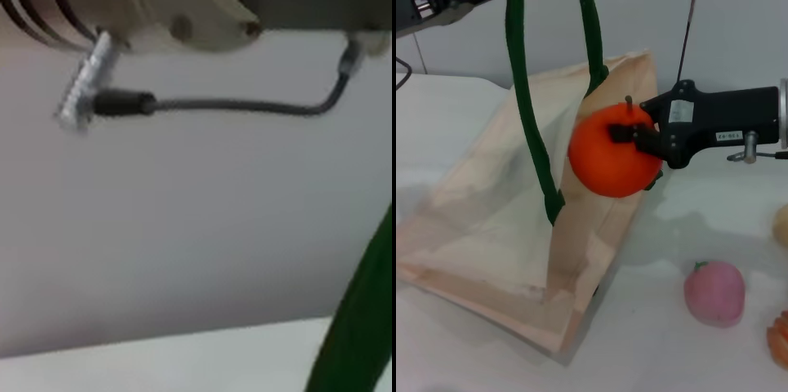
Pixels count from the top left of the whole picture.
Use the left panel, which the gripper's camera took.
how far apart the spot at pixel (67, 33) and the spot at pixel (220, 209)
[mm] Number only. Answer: 434
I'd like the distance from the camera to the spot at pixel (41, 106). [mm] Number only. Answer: 780
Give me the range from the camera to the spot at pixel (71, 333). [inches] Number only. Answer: 32.4
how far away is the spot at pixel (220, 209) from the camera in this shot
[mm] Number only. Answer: 812
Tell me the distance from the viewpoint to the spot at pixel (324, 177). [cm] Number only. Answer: 81.4
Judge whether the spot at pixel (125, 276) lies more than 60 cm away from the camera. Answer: yes
